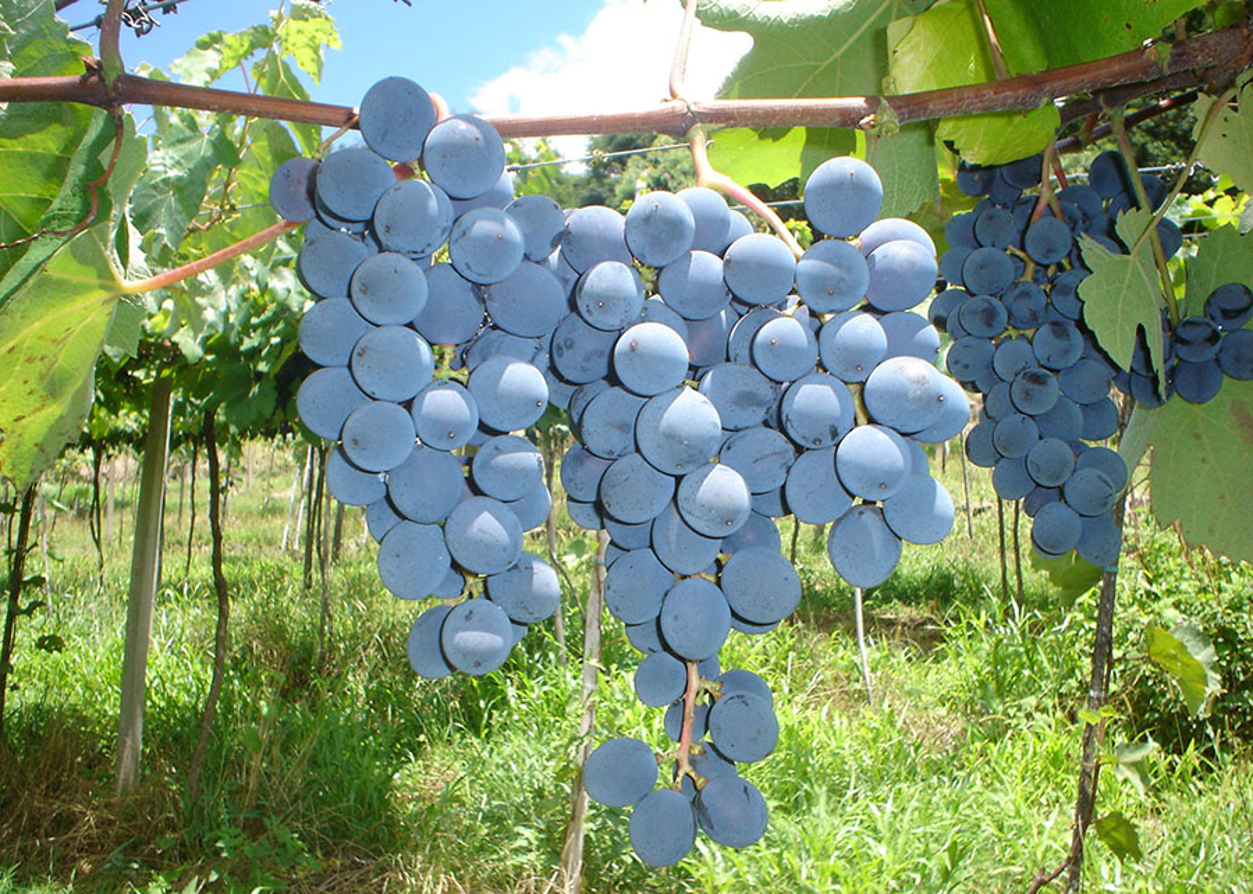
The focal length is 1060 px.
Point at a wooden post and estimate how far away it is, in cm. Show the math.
Location: (141, 585)
Endpoints: (120, 794), (162, 376)
Apparent size = √((162 - 120)² + (794 - 376)²) = 420 px
True size ≈ 150.0 cm
Depth = focal length × true size / apparent size = 1060 × 150.0 / 420 = 378.6 cm
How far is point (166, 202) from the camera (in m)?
1.491
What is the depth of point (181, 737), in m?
4.376
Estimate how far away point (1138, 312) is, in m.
1.149
